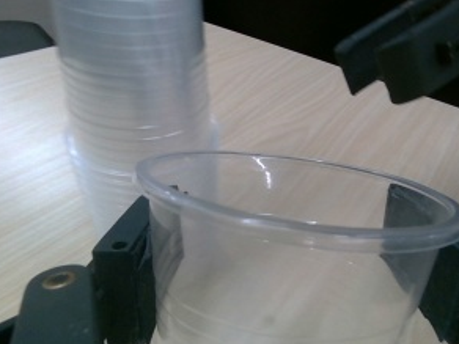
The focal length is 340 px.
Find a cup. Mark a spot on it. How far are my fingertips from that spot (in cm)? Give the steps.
Where the fingertips would meet: at (279, 209), depth: about 11.4 cm
Cup: at (297, 241), depth: about 5.6 cm
Ahead = object depth - fingertip depth = 5.6 - 11.4 = -5.8 cm
Right of the fingertips: about -0.2 cm
Down from the fingertips: about 0.1 cm
Total distance = sqrt(ahead^2 + right^2 + down^2) = sqrt((-5.8)^2 + (-0.2)^2 + 0.1^2) = 5.8 cm
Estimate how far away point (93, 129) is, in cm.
13.5
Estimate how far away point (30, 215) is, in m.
0.235
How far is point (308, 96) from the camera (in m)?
0.420
